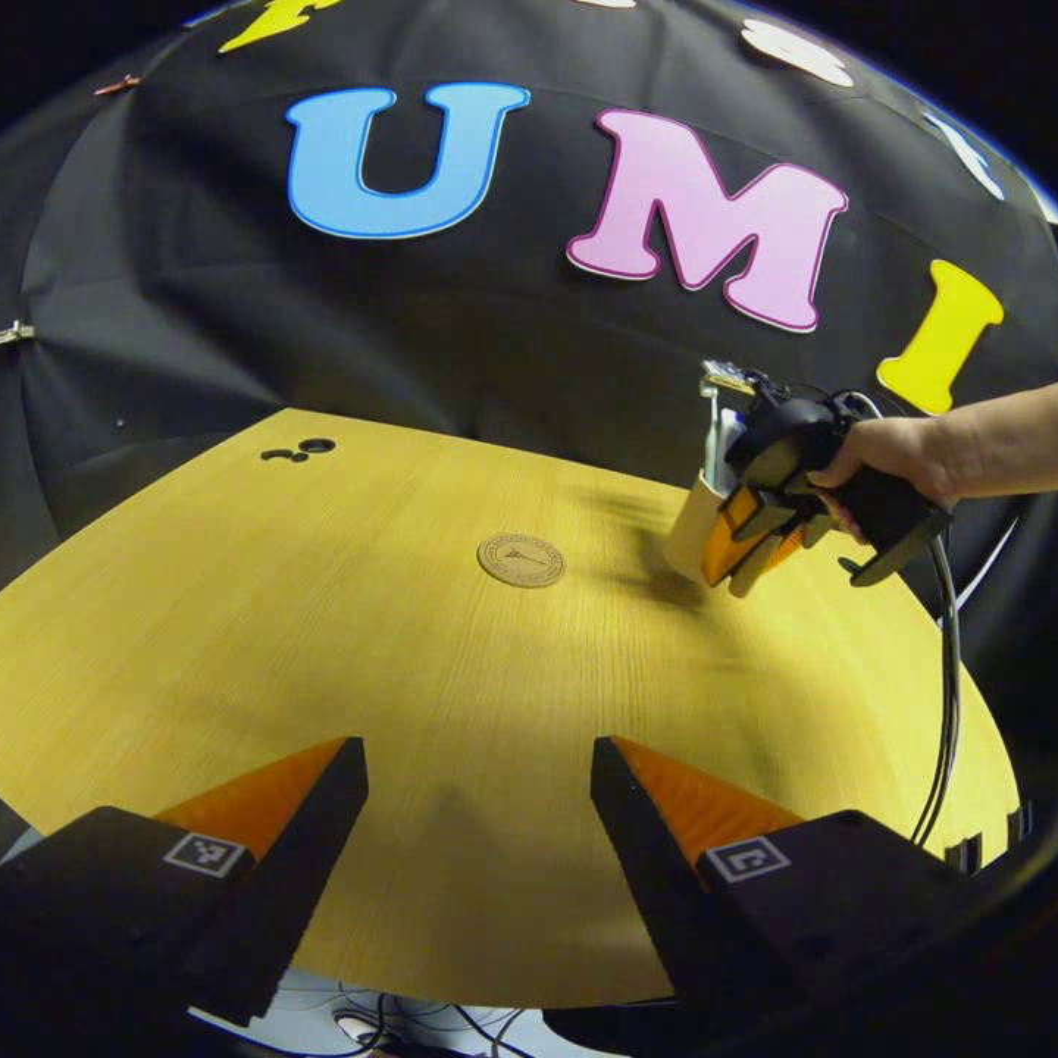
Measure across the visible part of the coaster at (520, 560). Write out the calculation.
True span: about 9.1 cm
Opposite edges: (478, 561), (565, 561)
Span in the image = 565 - 478 = 87 px
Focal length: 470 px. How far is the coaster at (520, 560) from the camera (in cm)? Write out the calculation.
Depth = focal length * true span / span in the image = 470 * 9.1 / 87 = 49.2 cm
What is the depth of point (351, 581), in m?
0.403
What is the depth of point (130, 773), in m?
0.195
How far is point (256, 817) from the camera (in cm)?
9.2
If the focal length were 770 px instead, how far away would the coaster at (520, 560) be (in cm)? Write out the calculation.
Depth = focal length * true span / span in the image = 770 * 9.1 / 87 = 80.5 cm
